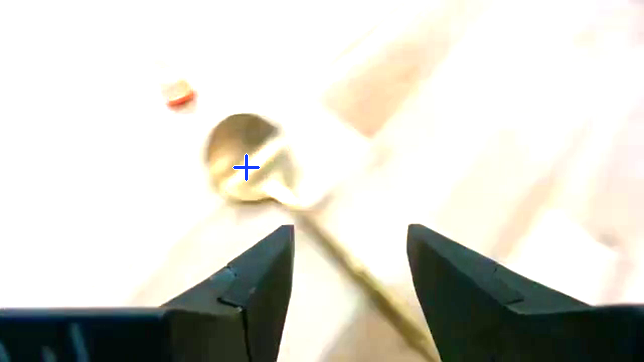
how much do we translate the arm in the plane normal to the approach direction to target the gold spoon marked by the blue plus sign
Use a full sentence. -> You point straight at the gold spoon marked by the blue plus sign after moving 4.6 cm to the left and 1.1 cm up.
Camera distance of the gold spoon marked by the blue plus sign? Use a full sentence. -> The range from the camera to the gold spoon marked by the blue plus sign is 15.2 cm.
